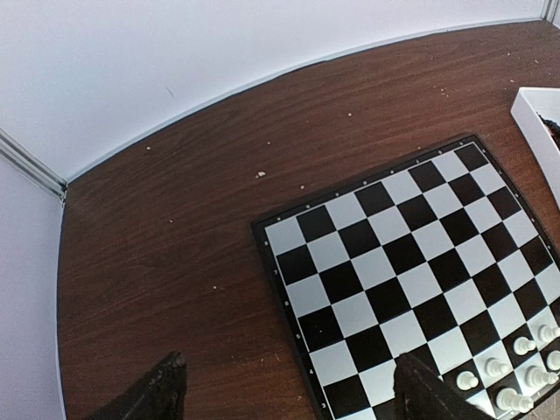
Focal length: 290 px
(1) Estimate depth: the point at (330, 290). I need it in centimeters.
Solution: Depth: 25.3cm.
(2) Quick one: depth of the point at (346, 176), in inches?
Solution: Close to 12.6in.
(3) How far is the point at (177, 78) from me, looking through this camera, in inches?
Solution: 15.9in or so.
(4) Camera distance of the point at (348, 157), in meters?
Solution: I'd say 0.331m.
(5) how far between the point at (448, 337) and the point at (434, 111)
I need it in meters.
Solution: approx 0.276m
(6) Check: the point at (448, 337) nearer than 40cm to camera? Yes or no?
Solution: yes
